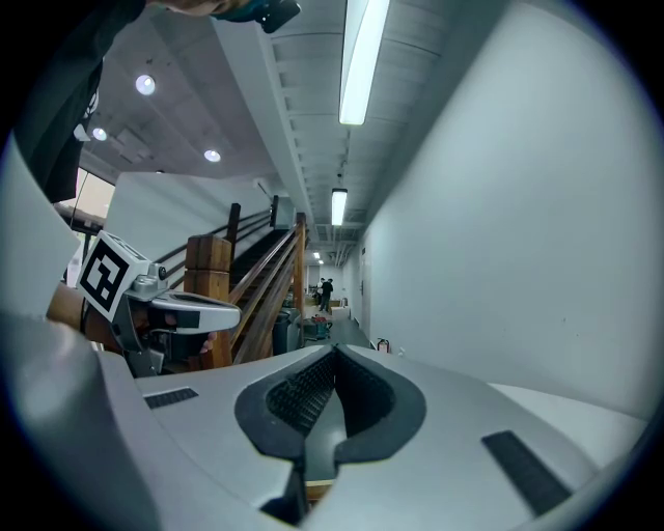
A string stretched from point [220, 165] to point [229, 148] would measure 0.51 m.
The camera is separated from point [382, 287] by 2.17 m.
Seen from the camera, point [284, 223] lies at a depth of 4.93 m.
Point [333, 143] lies at roughly 1.52 m from the camera.
